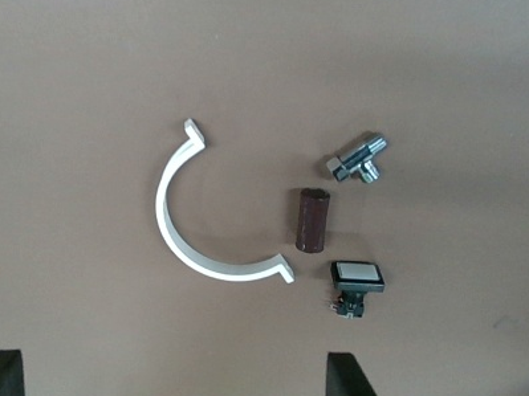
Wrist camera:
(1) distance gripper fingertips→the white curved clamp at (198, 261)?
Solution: approx. 384 millimetres
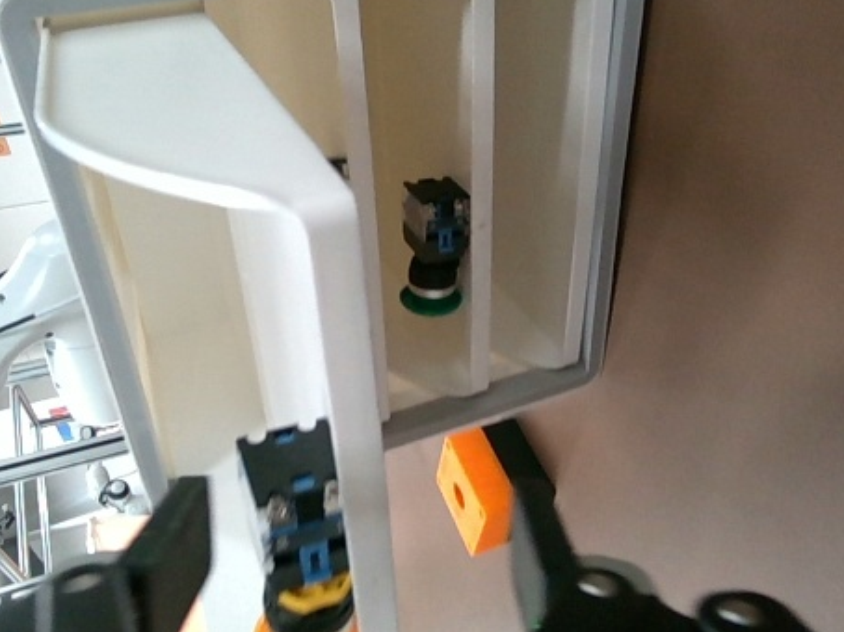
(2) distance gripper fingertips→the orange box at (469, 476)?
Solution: approx. 433 millimetres
